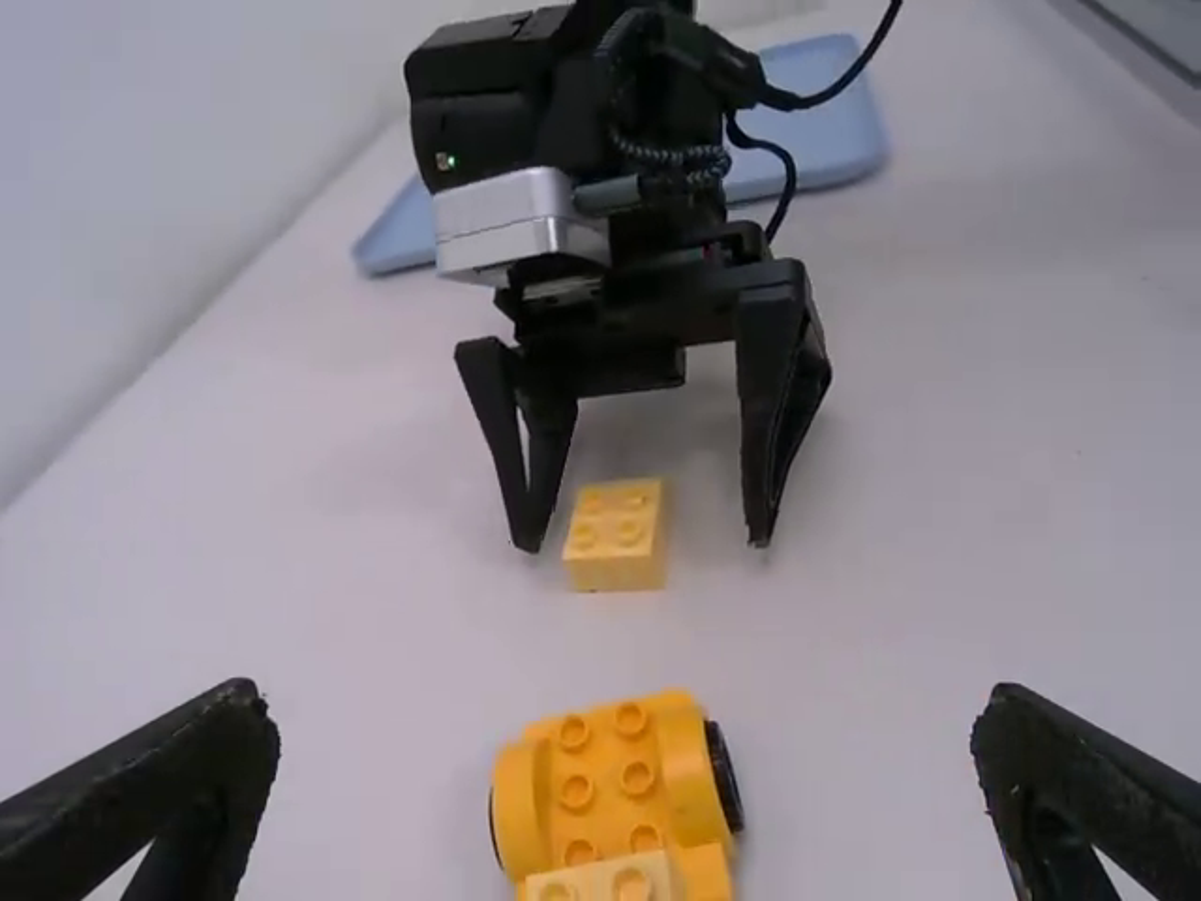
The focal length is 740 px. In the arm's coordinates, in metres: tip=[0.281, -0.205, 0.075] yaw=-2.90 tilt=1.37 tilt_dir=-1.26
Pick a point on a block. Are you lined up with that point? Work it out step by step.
Block: at (614, 552)
Where the gripper would land if lowered straight down: below the image
Error right in the image ≈ -0.032 m
Error up in the image ≈ 0.122 m
Image right, in the arm's axes = (cos(yaw), sin(yaw)) = (cos(-2.90), sin(-2.90)) = (-0.971, -0.239)
Image up, in the arm's axes = (-sin(yaw), cos(yaw)) = (0.239, -0.971)
Move = error right × image right + error up × image up = -0.032 × (-0.971, -0.239) + 0.122 × (0.239, -0.971) = (0.060, -0.111) m
Goal = tip + move = (0.281, -0.205) + (0.060, -0.111) = (0.341, -0.316) m
Distance to move = √(0.060² + (-0.111)²) = 0.126 m
Lined up (within 0.02 m)? 0.126 ≥ 0.02, so no
